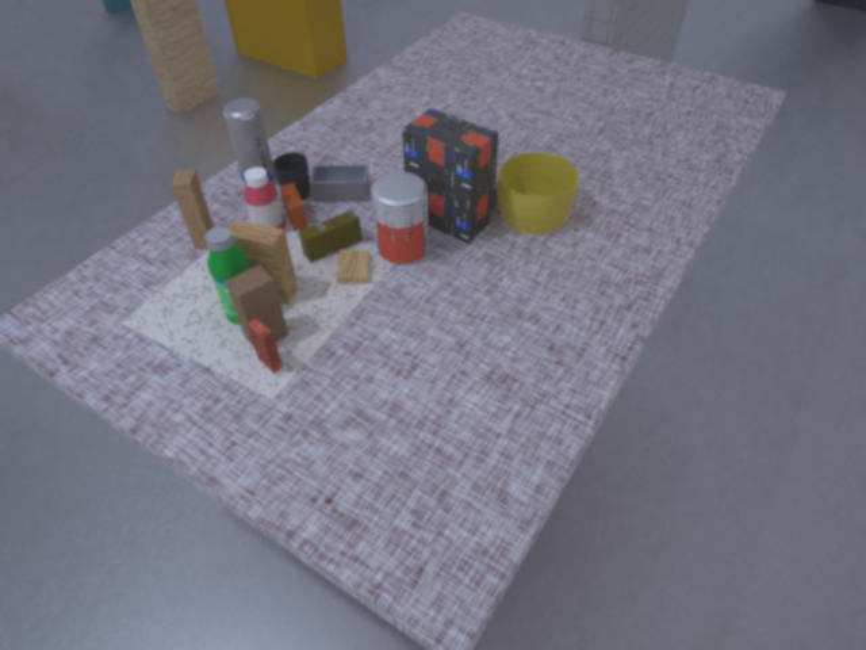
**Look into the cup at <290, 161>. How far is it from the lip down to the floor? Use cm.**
5.3

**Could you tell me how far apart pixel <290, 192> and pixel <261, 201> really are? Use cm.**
6.3

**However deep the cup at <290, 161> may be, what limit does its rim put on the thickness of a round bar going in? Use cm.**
5.0

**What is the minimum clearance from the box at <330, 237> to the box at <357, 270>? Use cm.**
1.2

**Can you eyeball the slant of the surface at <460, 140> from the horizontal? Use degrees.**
0

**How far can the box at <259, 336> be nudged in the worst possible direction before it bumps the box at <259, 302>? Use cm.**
0.9

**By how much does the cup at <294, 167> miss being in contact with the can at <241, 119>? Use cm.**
2.3

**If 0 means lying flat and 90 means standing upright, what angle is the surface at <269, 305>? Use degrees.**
90

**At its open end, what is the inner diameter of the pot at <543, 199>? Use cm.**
11.4

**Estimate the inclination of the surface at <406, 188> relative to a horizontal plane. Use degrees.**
0

